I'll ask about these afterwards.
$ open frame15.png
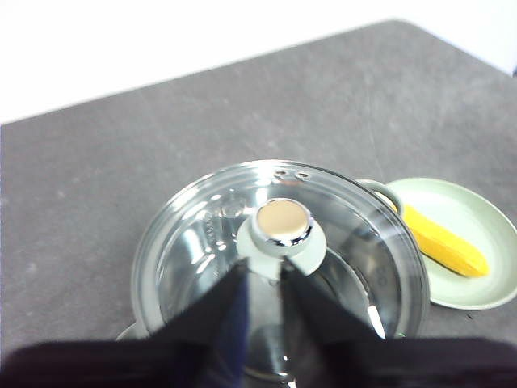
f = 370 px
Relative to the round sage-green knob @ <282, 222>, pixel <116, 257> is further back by 8.2 inches.
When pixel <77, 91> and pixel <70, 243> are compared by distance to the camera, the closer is pixel <70, 243>.
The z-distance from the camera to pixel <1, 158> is 23.7 inches.
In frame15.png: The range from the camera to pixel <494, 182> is 22.5 inches.
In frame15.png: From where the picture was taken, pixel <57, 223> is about 20.1 inches away.
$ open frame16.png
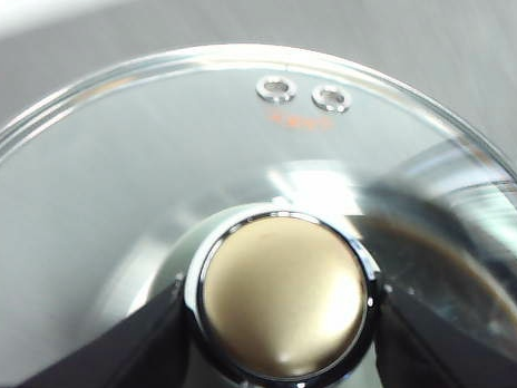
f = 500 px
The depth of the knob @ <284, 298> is 4.1 inches.
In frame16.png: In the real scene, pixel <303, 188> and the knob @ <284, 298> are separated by 4.7 inches, point to point.
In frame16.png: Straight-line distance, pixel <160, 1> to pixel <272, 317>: 24.1 inches.
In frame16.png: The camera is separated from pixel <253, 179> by 9.3 inches.
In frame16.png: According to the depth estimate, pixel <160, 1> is 25.1 inches from the camera.
